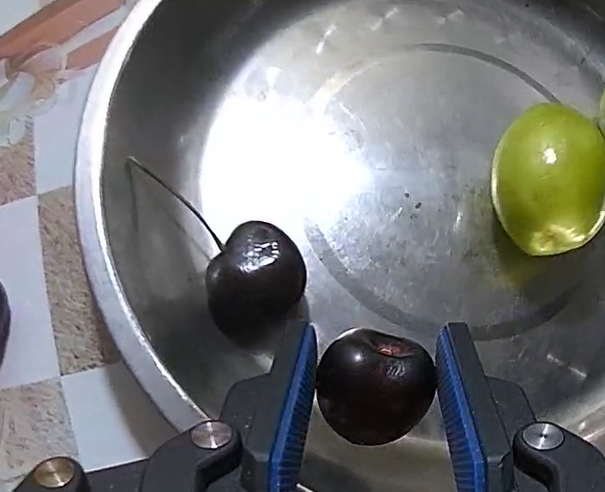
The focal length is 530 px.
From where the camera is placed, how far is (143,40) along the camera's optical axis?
0.150 metres

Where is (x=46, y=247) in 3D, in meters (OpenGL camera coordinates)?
(-0.084, -0.002, -0.159)

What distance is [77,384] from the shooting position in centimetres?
14.5

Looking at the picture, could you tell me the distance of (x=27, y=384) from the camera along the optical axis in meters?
0.144

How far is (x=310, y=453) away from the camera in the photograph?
126 mm

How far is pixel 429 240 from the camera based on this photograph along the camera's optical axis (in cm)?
16.4

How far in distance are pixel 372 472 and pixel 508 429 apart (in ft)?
0.175

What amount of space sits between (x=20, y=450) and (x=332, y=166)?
0.137 m

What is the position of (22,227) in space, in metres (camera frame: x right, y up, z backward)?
(-0.095, 0.004, -0.161)

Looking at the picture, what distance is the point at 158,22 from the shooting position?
0.503 ft

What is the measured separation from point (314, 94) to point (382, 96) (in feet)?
0.081

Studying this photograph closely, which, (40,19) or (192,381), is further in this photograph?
(40,19)

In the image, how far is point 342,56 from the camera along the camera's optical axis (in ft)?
0.613

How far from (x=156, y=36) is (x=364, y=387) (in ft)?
0.398

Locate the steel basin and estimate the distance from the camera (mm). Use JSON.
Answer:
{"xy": [156, 75], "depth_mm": 155}

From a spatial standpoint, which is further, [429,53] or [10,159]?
[429,53]

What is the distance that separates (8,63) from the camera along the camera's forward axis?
0.599 ft

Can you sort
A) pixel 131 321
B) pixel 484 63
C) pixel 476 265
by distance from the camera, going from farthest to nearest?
pixel 484 63, pixel 476 265, pixel 131 321
